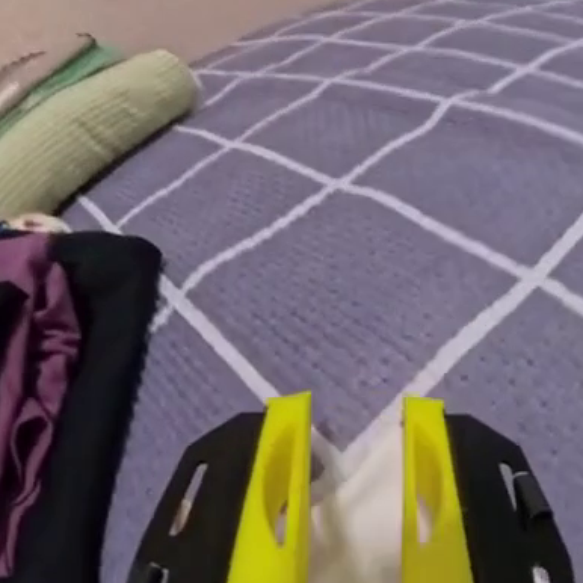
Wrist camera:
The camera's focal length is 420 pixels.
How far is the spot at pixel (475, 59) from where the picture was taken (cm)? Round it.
54

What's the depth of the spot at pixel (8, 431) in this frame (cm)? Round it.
23

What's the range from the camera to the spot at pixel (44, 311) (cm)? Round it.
27

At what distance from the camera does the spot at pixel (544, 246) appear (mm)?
268

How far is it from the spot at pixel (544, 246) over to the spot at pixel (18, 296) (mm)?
360

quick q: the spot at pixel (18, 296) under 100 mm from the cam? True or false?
false

